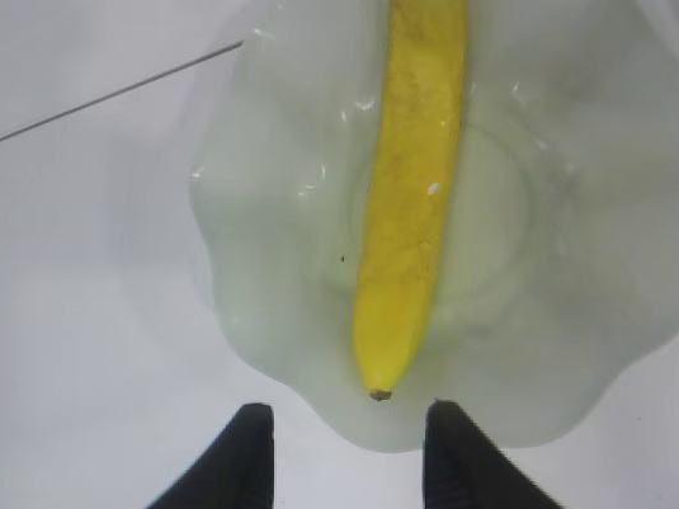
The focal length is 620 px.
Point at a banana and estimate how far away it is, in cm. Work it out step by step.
Pixel: (406, 191)
Edges: (369, 194), (449, 203)
Apparent span = sqrt((449 - 369)**2 + (203 - 194)**2) = 81 px
Actual span ~ 3.7 cm
Depth = focal length * actual span / apparent span = 620 * 3.7 / 81 = 28.3 cm
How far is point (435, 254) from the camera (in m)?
0.284
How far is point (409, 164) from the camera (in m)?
0.282
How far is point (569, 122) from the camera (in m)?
0.292
